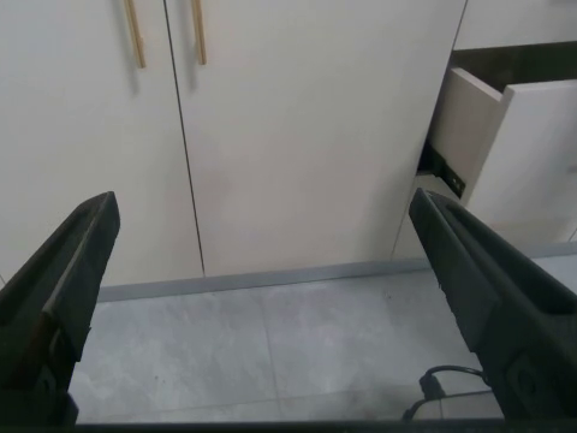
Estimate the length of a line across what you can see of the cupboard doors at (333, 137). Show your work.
Physical size ~ 41.0 cm
Opposite edges: (188, 137), (423, 137)
Apparent size = 423 - 188 = 235 px
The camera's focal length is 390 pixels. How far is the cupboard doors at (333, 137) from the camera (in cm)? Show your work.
Distance = focal length * physical size / apparent size = 390 * 41.0 / 235 = 68.0 cm
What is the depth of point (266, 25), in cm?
53.6
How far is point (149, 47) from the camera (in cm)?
53.7
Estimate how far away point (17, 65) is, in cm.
52.8
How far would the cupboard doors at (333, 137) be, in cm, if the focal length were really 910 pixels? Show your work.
Distance = focal length * physical size / apparent size = 910 * 41.0 / 235 = 158.8 cm
